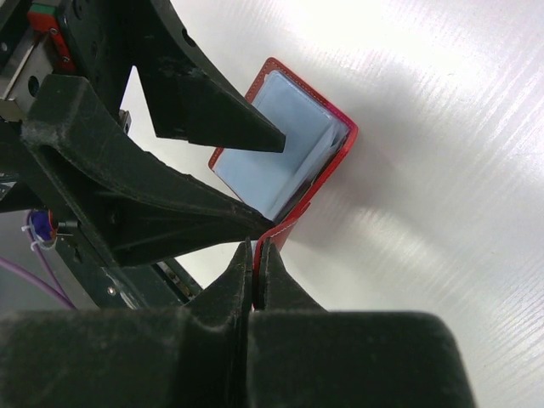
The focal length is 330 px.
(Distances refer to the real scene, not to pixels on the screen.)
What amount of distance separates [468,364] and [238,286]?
184 millimetres

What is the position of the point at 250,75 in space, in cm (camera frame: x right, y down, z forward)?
(-1.8, -10.0, 25.6)

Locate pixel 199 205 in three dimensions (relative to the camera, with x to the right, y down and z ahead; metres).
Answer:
(-0.030, 0.000, 0.136)

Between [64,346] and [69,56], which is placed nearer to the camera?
[64,346]

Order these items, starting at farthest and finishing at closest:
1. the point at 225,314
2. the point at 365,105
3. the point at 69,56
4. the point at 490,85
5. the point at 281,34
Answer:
the point at 281,34, the point at 365,105, the point at 490,85, the point at 69,56, the point at 225,314

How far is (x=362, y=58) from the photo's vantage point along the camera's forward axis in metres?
0.210

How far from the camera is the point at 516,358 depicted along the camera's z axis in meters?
0.188

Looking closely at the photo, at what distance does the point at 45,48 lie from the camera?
0.101 meters

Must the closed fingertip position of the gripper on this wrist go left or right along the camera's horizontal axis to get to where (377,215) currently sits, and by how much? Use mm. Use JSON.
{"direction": "right", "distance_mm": 74}

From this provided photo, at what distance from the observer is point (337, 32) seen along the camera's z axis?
0.216m

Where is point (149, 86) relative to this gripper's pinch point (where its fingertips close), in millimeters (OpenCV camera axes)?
(-57, -80, 18)

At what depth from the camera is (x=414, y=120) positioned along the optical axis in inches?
7.82

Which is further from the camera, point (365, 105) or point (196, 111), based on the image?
point (365, 105)

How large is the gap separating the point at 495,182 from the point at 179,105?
0.176m

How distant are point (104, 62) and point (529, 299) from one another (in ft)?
0.780

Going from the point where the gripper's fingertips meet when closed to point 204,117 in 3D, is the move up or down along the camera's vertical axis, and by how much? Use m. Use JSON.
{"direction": "up", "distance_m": 0.068}

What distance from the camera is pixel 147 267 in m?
0.363

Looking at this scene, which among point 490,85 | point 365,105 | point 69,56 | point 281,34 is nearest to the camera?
point 69,56

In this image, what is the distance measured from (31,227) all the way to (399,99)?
54.5cm

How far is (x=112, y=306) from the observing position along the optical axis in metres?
0.410

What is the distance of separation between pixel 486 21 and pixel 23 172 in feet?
0.733

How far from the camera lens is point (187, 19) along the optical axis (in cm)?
28.2

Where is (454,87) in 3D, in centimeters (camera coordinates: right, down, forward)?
(10.1, -6.7, 18.5)

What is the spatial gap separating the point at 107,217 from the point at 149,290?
0.262 metres

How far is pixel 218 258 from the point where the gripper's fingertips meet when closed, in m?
0.163

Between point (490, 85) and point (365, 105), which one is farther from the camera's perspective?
point (365, 105)

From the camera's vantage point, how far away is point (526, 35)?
16.6cm
